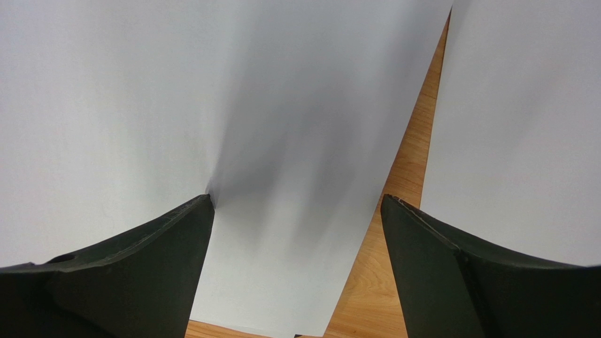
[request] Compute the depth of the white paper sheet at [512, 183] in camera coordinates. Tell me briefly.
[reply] Roughly 6.5 in.
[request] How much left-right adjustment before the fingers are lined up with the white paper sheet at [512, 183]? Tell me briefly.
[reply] 4.7 in to the right or so.
